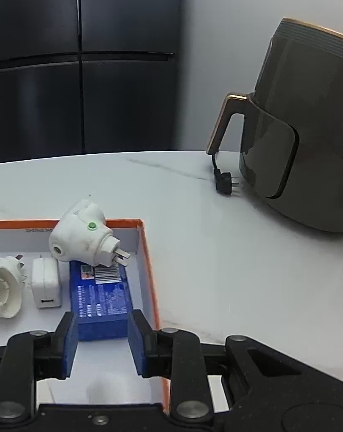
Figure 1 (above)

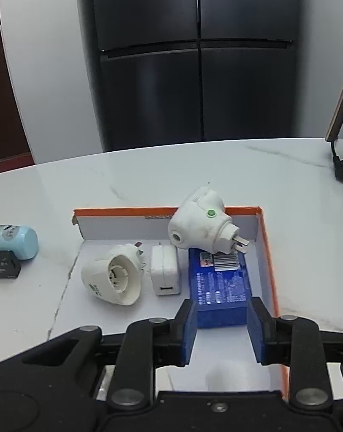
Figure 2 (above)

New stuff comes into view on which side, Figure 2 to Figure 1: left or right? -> right
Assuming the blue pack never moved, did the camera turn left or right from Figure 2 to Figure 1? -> right
